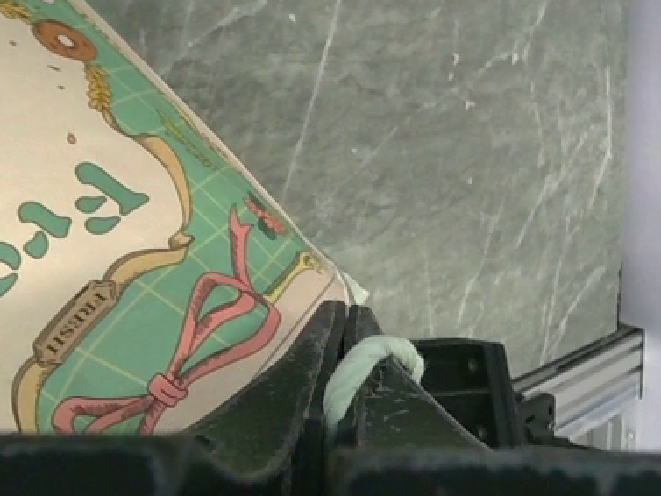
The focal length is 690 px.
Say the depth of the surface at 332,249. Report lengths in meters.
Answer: ~0.528 m
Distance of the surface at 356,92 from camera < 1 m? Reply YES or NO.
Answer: YES
